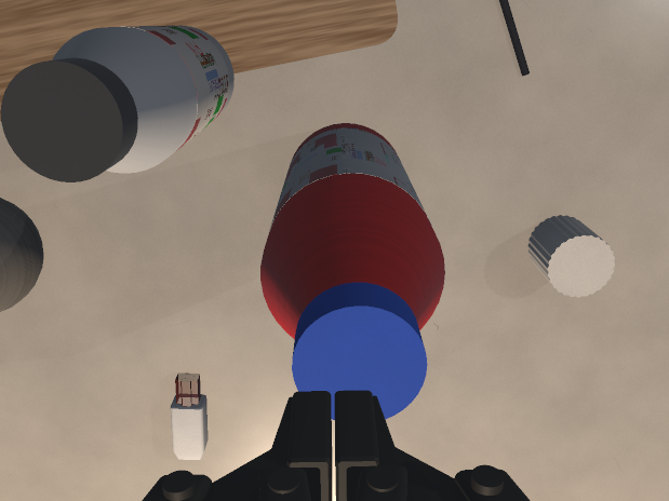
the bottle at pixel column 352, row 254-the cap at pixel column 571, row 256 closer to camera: The bottle
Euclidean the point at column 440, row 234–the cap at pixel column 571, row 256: 6.2 centimeters
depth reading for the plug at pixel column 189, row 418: 33.1 centimeters
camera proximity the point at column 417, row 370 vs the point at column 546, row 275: The point at column 417, row 370
